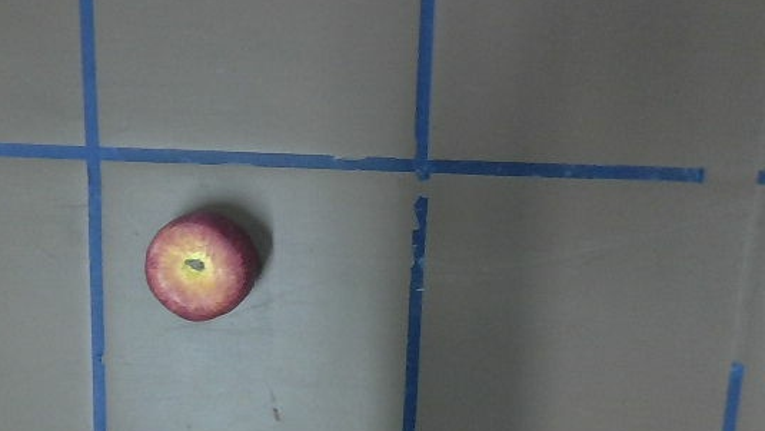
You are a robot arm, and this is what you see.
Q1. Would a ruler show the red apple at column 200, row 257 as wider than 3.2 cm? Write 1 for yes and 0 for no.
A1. 1

